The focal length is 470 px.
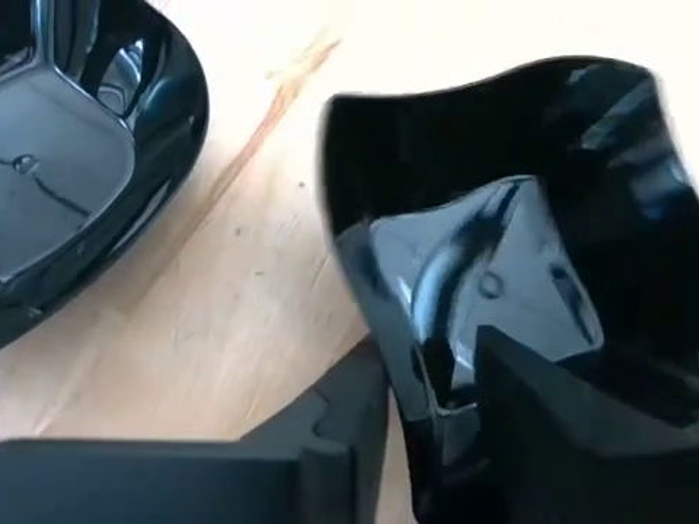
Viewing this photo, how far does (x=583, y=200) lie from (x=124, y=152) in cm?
11.6

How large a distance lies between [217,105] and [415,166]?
63mm

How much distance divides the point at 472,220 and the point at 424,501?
0.208ft

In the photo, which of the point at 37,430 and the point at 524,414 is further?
the point at 37,430

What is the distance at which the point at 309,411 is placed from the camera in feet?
0.218

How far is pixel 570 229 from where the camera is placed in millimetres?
113

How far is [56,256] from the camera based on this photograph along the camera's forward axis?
0.113 meters

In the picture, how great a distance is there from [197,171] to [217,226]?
0.017 meters

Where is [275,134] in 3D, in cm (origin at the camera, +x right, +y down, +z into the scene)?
(-2.1, -3.6, 13.6)

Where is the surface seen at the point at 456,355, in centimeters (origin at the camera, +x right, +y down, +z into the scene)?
(2.4, 2.1, 10.5)

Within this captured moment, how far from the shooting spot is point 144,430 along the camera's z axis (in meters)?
0.107

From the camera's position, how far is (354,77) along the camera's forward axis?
0.481 feet

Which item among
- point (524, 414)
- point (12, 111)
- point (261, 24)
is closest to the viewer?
point (524, 414)

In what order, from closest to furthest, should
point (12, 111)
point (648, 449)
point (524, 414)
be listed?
point (648, 449) → point (524, 414) → point (12, 111)

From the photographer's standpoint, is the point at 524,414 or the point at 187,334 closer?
the point at 524,414

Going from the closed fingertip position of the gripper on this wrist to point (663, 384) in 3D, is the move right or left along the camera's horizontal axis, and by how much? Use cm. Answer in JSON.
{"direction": "right", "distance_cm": 5.4}

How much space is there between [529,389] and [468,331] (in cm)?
3.6

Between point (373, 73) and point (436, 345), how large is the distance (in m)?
0.090

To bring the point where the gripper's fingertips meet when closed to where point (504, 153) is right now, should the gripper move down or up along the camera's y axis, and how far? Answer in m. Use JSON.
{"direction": "up", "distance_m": 0.045}

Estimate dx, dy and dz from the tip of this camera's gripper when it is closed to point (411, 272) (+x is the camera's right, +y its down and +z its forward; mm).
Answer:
(-4, -17, 1)

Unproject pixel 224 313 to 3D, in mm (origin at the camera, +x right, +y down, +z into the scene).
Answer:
(-30, 13, 118)

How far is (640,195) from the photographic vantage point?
0.103 m

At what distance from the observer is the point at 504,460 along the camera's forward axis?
8.4 cm

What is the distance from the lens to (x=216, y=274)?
12.1 cm

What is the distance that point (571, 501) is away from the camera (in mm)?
60

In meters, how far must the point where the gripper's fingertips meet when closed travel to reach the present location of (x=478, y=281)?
0.019
